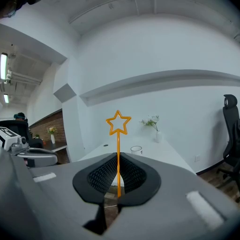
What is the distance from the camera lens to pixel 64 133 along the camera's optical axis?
1.270 metres

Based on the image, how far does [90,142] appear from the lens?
97.2 cm

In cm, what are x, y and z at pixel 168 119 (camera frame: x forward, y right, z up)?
(73.0, 56.1, 0.6)

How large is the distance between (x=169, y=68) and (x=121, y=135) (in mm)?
946

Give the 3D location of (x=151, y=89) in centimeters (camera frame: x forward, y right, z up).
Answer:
(76.6, 37.9, 36.5)

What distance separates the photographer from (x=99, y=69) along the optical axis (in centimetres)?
77.1

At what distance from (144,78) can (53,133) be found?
1963 millimetres

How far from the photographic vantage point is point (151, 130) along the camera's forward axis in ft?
2.602

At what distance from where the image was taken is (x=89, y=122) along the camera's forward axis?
1.018m

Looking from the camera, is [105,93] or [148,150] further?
[105,93]

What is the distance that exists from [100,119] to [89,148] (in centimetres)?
44.0

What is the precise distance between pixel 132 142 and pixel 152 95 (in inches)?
23.88

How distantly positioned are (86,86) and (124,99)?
0.532 m

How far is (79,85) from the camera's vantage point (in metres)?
0.873

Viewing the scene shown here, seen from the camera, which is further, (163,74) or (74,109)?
(74,109)

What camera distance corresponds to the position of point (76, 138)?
88.5 cm

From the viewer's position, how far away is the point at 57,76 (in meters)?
0.799

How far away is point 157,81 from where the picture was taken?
738 mm

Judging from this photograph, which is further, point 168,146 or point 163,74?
point 163,74

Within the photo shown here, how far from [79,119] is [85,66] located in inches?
31.86

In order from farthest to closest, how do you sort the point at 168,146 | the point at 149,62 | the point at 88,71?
the point at 88,71 > the point at 149,62 > the point at 168,146

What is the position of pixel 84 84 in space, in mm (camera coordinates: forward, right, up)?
(843, -482, 483)

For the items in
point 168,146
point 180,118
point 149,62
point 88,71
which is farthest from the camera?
point 88,71
